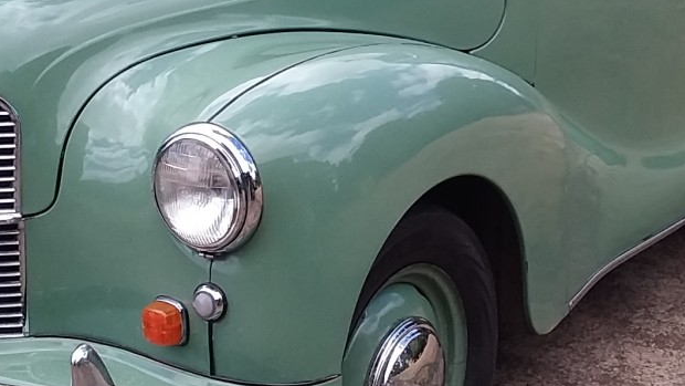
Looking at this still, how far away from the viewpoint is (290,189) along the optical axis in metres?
2.53

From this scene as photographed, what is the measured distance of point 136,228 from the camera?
8.56 feet

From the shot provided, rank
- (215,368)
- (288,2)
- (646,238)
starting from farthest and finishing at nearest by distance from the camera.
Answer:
(646,238), (288,2), (215,368)

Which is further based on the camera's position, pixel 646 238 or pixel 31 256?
pixel 646 238

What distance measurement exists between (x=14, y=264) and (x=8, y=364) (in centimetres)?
20

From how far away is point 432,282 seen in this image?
2.99m

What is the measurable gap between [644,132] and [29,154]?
1885 millimetres

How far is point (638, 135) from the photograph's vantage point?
3884mm

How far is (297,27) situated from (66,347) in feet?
2.74

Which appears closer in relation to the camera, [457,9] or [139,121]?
[139,121]

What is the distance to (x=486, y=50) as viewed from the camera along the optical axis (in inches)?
131

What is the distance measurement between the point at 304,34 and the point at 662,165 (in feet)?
4.60

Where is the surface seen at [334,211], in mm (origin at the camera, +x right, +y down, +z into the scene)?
(-15, 34, 2569)

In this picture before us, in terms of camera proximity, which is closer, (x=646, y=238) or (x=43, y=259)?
(x=43, y=259)

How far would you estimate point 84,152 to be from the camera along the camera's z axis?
2.67 m

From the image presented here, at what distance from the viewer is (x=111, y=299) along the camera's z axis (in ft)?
8.72

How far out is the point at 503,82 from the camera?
3145mm

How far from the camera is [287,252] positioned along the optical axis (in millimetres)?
2536

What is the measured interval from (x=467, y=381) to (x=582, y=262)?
0.52 metres

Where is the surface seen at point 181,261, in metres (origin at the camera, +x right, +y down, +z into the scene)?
(-0.29, 0.12, 2.58)

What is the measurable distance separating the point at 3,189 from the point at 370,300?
740 mm

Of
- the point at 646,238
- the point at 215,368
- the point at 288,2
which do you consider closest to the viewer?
the point at 215,368

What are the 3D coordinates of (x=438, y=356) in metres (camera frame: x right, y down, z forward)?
(0.20, 0.34, 2.97)
